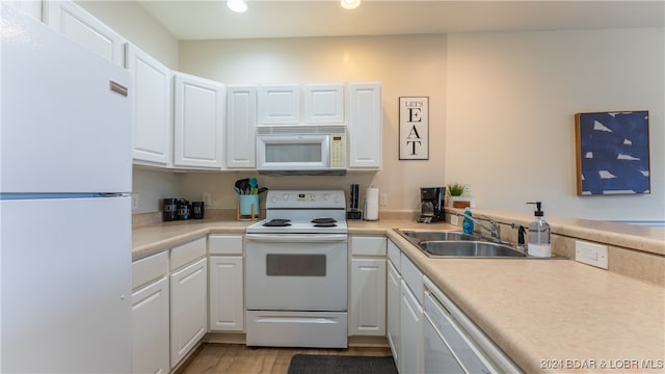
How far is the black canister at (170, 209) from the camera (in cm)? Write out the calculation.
Edges: (169, 198), (169, 221)
Physical span ≈ 20.6 cm
Apparent span = 221 − 198 = 23 px
Focal length ≈ 270 px
Distance from the camera = focal length × physical span / apparent span = 270 × 20.6 / 23 = 241.8 cm
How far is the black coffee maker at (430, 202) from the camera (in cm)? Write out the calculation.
Edges: (432, 186), (432, 222)
Physical span ≈ 31.6 cm
Apparent span = 222 − 186 = 36 px
Distance from the camera = focal length × physical span / apparent span = 270 × 31.6 / 36 = 237.0 cm
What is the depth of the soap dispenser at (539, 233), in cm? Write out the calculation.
Edges: (539, 201), (539, 257)
Physical span ≈ 23.6 cm
Apparent span = 257 − 201 = 56 px
Distance from the camera = focal length × physical span / apparent span = 270 × 23.6 / 56 = 113.8 cm
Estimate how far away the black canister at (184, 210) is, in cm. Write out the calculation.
Edges: (184, 198), (184, 220)
Physical span ≈ 19.5 cm
Apparent span = 220 − 198 = 22 px
Distance from the camera = focal length × physical span / apparent span = 270 × 19.5 / 22 = 239.3 cm
